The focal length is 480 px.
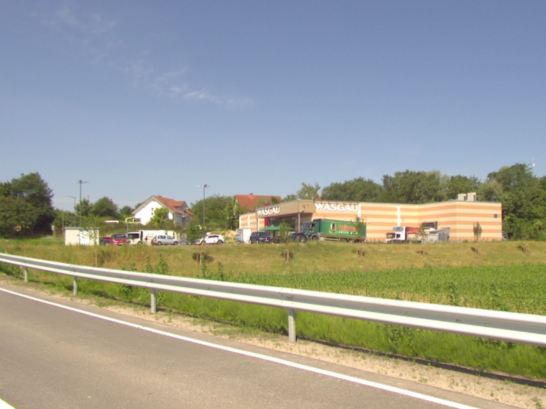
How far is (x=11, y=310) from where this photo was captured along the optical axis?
31.9 feet

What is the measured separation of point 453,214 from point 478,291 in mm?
48126

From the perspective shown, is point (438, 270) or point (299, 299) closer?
point (299, 299)

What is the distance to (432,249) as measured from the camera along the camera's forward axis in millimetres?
65811

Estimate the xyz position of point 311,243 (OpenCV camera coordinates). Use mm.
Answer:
(5286, 5125, 64722)

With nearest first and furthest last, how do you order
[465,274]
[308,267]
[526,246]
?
[465,274], [308,267], [526,246]

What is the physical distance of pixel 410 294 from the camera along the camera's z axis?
28.8 m

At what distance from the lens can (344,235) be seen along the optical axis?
67.9 metres

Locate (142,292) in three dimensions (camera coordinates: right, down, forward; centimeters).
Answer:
(-322, 213, 1198)

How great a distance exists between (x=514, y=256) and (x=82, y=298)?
227 feet

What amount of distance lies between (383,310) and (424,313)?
224cm

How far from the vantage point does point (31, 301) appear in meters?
11.3

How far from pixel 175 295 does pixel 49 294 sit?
436cm

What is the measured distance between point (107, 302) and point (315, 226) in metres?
56.6

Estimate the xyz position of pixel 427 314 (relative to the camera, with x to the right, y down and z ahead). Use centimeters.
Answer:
(758, 521, 2289)

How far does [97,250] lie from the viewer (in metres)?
49.1

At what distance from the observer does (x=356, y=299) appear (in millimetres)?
29250

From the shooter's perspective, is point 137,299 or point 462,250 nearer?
point 137,299

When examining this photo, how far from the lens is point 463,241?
75.2m

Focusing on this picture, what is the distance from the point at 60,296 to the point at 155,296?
314 cm

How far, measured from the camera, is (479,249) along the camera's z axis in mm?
68885

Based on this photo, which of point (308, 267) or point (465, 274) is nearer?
point (465, 274)

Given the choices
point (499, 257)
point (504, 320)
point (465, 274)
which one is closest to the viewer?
point (504, 320)
